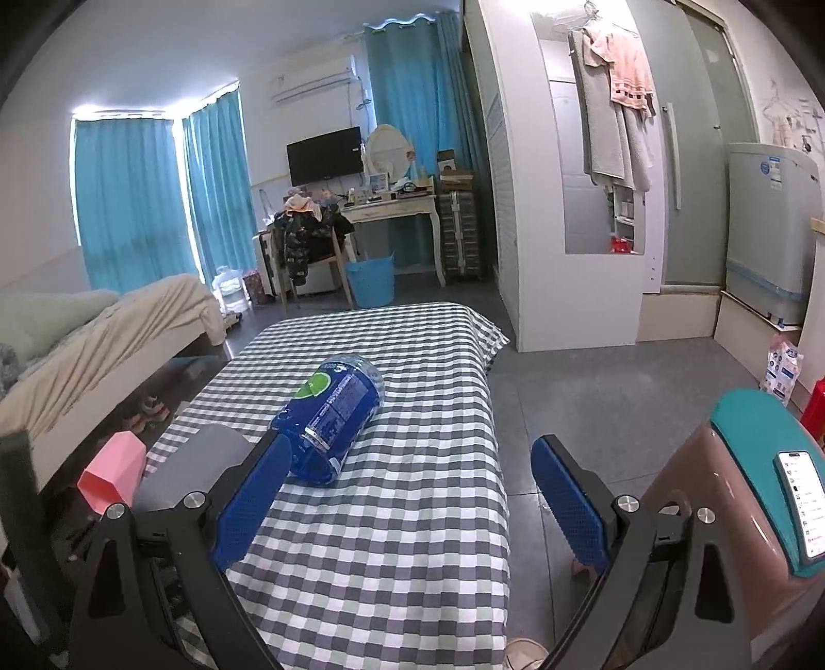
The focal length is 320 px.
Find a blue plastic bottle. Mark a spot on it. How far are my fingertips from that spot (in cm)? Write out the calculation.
Where the fingertips would meet: at (415, 433), depth ≈ 12.9 cm
Blue plastic bottle: at (328, 413), depth ≈ 23.4 cm
Forward = object depth − fingertip depth = 23.4 − 12.9 = 10.5 cm
Right of the fingertips ≈ -6.6 cm
Down from the fingertips ≈ 1.5 cm
Total distance = √(forward² + right² + down²) = √(10.5² + (-6.6)² + 1.5²) = 12.5 cm
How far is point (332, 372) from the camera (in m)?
0.27
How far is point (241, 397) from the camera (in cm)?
37.7
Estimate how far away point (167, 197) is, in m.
2.47
